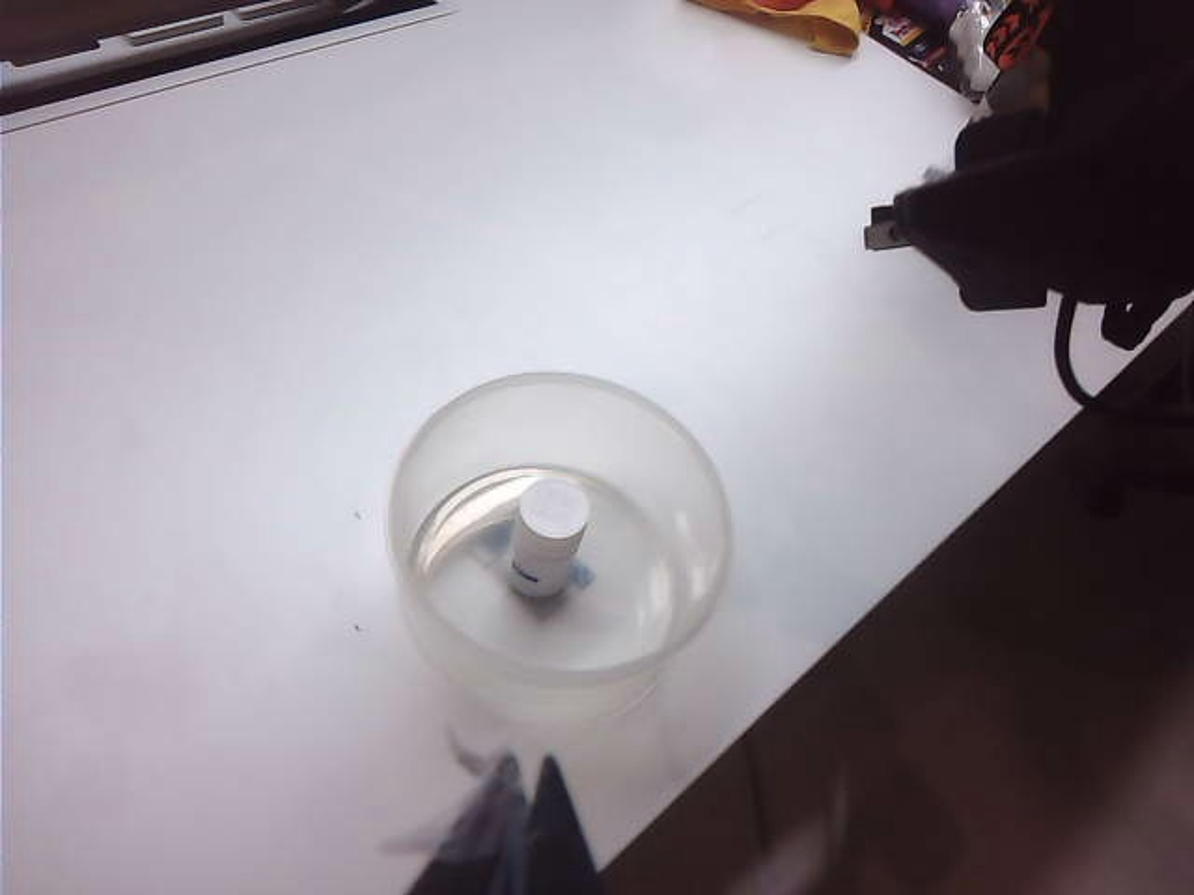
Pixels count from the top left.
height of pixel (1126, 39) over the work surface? 295 millimeters
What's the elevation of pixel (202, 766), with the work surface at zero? 0 millimeters
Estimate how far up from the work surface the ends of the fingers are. 301 millimeters
